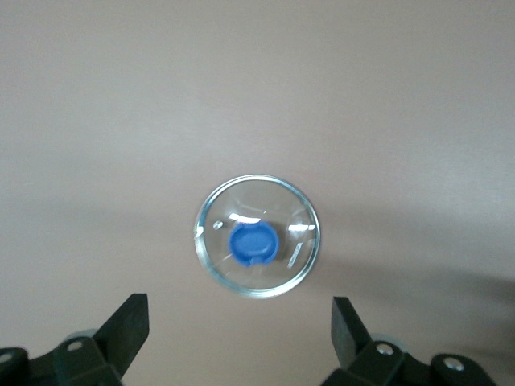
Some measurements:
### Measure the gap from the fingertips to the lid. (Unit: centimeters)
About 22 centimeters

